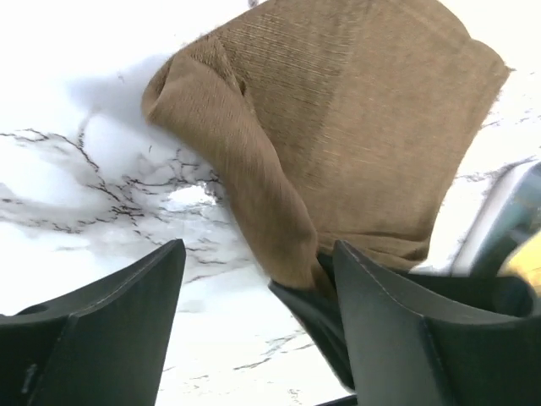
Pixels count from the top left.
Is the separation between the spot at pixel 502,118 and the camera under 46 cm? yes
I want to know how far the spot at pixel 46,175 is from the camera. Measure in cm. about 13.7 cm
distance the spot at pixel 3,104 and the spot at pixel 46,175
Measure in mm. about 30 mm
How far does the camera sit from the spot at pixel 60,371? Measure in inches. about 2.5 in
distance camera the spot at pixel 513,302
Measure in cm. about 13.2 cm
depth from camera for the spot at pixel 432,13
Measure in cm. about 20.1 cm
